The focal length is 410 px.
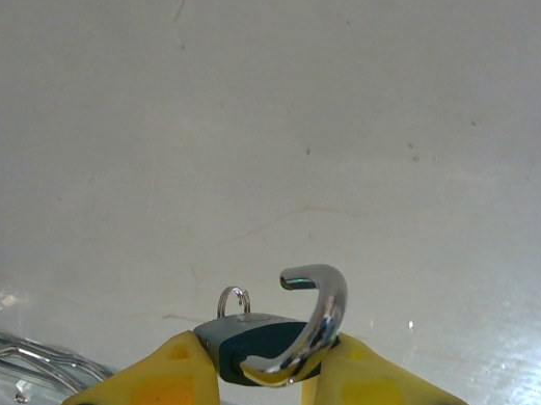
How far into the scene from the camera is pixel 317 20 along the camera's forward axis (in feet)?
0.343

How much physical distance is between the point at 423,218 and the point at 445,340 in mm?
57

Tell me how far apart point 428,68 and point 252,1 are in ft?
0.157

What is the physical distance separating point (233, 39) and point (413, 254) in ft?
0.289

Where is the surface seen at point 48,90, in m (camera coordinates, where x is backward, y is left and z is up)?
(-0.139, 0.077, 0.038)

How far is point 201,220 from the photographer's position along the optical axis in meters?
0.153

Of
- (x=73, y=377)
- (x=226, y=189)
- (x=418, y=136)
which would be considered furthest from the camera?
(x=73, y=377)

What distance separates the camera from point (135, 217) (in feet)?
0.532

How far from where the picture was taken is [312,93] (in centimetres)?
11.6

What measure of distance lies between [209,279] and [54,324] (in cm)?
12.2

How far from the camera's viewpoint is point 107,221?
16.8 cm

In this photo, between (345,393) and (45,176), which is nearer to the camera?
(345,393)

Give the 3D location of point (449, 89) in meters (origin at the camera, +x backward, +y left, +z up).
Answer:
(-0.106, -0.046, 0.029)

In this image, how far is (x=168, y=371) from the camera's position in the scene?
7.3cm

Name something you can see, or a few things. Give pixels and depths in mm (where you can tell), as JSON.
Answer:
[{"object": "small wire ring", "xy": [234, 301]}, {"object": "padlock", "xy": [260, 346], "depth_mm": 86}]

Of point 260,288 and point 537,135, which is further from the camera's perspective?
point 260,288

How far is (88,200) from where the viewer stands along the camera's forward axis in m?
0.164

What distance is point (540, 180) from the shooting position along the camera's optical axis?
0.112 m
